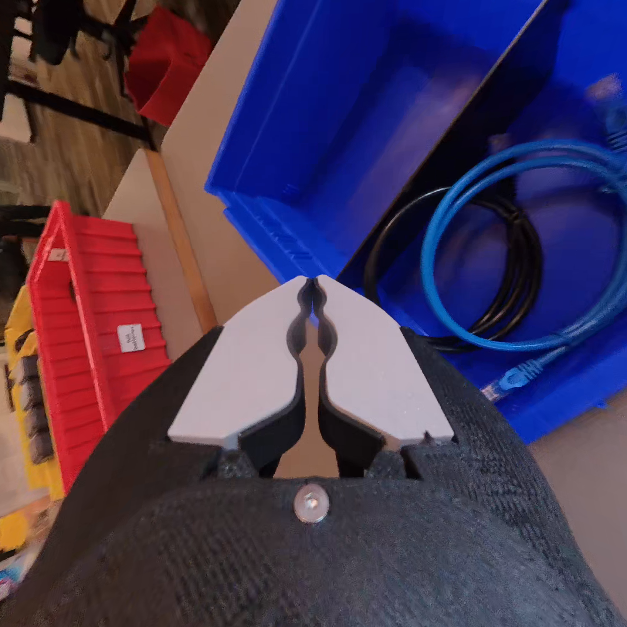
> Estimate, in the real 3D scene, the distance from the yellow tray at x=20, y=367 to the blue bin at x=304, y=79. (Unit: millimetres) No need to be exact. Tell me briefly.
It's about 713 millimetres.
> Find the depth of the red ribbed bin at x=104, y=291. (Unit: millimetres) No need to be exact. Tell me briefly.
432 millimetres or so.
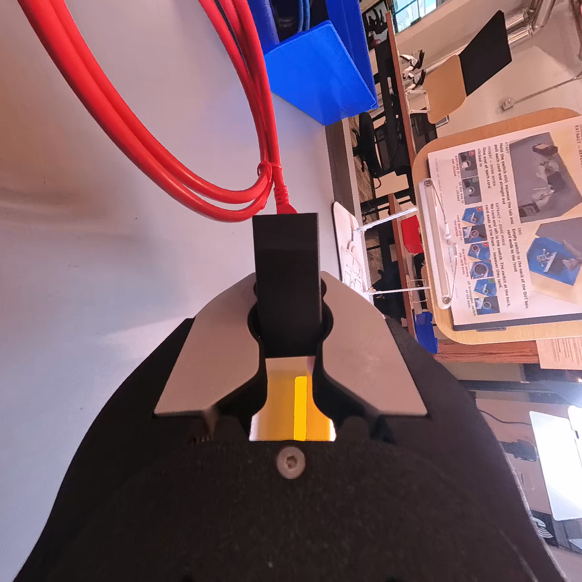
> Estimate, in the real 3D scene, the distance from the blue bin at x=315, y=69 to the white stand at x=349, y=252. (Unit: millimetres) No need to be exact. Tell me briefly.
It's about 280 millimetres.
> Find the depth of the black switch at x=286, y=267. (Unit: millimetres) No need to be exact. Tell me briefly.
86 millimetres or so.
